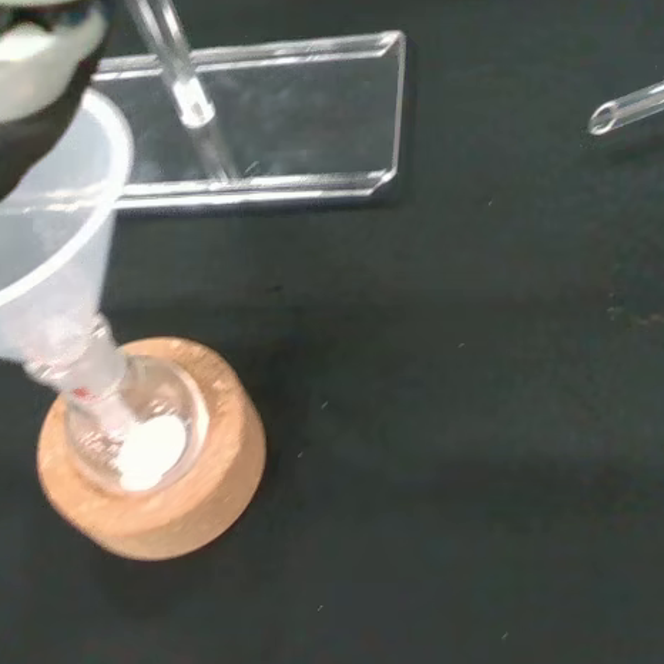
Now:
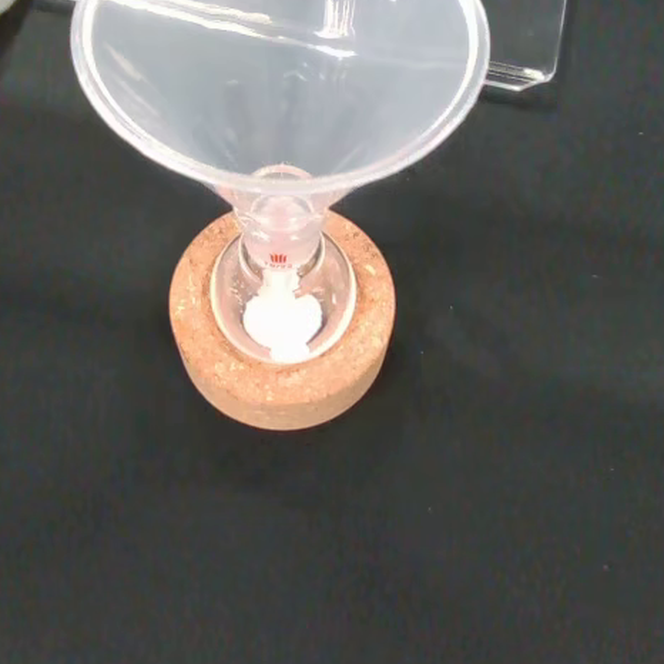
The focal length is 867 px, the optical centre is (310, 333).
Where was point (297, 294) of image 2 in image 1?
[135, 421]
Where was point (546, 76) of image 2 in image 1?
[389, 173]
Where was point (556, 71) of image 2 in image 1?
[398, 167]
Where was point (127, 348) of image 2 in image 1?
[23, 509]
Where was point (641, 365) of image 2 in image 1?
[516, 421]
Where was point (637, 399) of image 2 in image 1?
[516, 456]
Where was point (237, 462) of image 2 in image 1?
[127, 599]
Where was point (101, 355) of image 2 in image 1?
[0, 521]
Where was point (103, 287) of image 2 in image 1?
[1, 456]
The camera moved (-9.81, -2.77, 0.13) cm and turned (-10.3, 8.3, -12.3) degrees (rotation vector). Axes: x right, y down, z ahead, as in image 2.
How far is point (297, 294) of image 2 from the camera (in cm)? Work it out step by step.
Same point in image 1: (135, 421)
Lens distortion: small
Without the rotation = (135, 421) rotated by (10.3, -8.3, 12.3) degrees = (1, 211)
Shift in x = 1 - 297 = -296 px
Pixels from centre = 1 - 310 = -309 px
Depth = (focal length × move right - pixels from centre × move ahead) / shift = (867 × (-9.81) - (-309) × 0.13) / (-296) = (-8505.27 - (-40.17)) / (-296) = -8465.1 / (-296) = 28.6 cm
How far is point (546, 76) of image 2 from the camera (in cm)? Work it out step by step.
Same point in image 1: (389, 173)
Lens distortion: small
Without the rotation = (389, 173) rotated by (10.3, -8.3, 12.3) degrees = (316, 15)
Shift in x = 316 - 546 = -230 px
Pixels from centre = 316 - 310 = 6 px
Depth = (focal length × move right - pixels from centre × move ahead) / shift = (867 × (-9.81) - 6 × 0.13) / (-230) = (-8505.27 - 0.78) / (-230) = -8506.05 / (-230) = 37.0 cm
